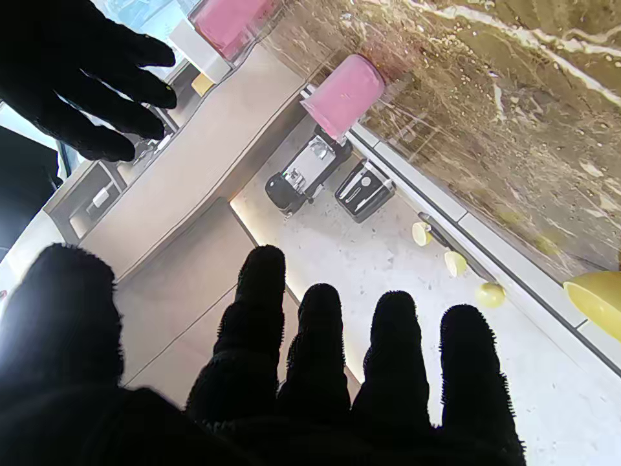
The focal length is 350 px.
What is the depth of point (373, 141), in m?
0.69
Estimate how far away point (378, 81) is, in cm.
38.5
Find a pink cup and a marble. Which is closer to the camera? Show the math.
Pink cup: at (348, 92), depth ≈ 38.7 cm
Marble: at (537, 109), depth ≈ 21.8 cm
Depths: 21.8 < 38.7
Closer to the camera: marble
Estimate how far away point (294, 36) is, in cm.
50.0
